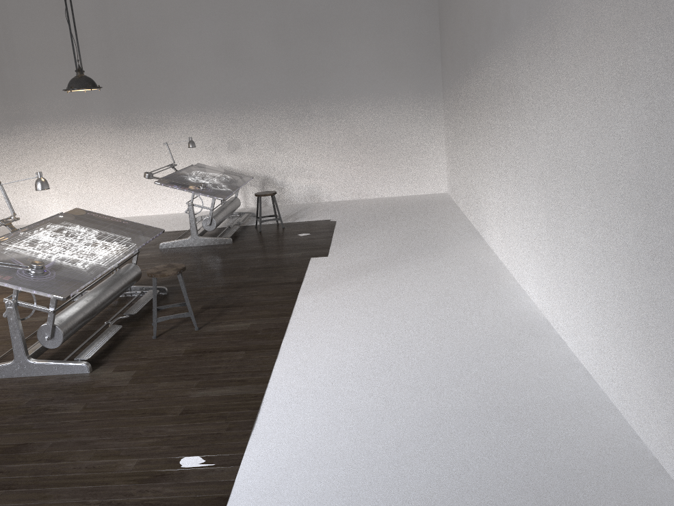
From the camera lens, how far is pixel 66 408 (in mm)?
3935

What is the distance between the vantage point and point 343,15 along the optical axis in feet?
31.7

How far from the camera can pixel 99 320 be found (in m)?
5.52

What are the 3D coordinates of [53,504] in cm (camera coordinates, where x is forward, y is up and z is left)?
(299, -120, 136)

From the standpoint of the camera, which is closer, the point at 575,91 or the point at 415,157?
the point at 575,91

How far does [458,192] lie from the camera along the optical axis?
29.3ft

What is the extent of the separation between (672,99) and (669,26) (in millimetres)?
293

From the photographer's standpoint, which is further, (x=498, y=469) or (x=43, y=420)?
(x=43, y=420)

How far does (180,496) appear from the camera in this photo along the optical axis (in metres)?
2.97

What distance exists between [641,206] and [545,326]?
1.86 m

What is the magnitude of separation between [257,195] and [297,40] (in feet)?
9.86

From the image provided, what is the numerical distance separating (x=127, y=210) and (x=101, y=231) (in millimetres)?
5343

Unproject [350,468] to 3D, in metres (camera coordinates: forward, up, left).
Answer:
(3.06, -1.06, -0.06)

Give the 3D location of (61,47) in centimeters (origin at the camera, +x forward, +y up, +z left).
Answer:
(1000, 343, 462)

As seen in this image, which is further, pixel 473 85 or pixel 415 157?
pixel 415 157

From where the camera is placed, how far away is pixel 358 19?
965 cm

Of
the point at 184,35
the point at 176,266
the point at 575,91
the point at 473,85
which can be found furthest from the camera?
the point at 184,35

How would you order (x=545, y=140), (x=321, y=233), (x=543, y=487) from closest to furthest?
(x=543, y=487)
(x=545, y=140)
(x=321, y=233)

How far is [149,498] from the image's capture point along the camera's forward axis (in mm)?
2969

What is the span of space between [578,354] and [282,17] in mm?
7704

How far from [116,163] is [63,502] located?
8.35 meters

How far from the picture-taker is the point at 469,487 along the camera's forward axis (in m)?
2.84

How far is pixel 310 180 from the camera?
10384 mm
